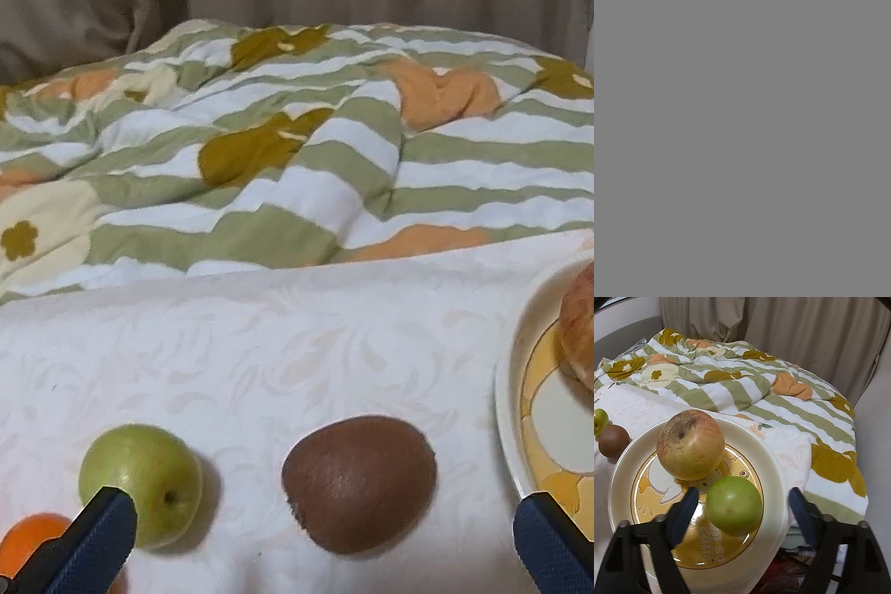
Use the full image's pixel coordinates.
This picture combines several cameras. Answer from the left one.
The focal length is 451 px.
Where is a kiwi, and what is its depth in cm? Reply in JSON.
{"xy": [358, 484], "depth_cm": 16.2}
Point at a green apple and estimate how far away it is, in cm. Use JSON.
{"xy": [141, 484], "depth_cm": 15.8}
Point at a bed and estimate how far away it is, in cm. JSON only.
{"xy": [214, 356], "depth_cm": 23.6}
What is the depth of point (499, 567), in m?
0.17
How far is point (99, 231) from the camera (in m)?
0.57
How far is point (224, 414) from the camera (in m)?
0.22
